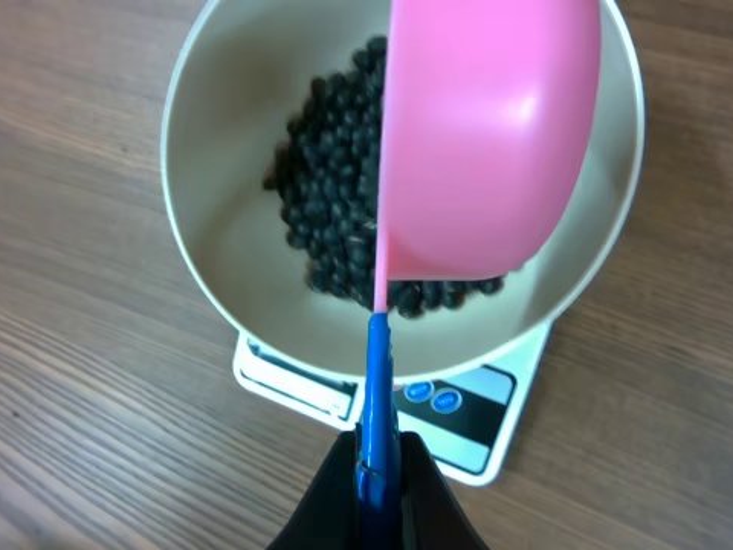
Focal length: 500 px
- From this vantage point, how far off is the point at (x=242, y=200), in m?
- 0.219 m.
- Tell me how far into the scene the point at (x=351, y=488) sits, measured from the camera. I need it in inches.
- 2.8 in.
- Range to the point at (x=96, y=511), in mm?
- 327 mm.
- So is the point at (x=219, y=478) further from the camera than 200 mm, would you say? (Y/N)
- Y.
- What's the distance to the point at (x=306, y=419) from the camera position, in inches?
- 11.2 in.
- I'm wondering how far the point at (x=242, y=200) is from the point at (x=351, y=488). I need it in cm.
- 17.0 cm.
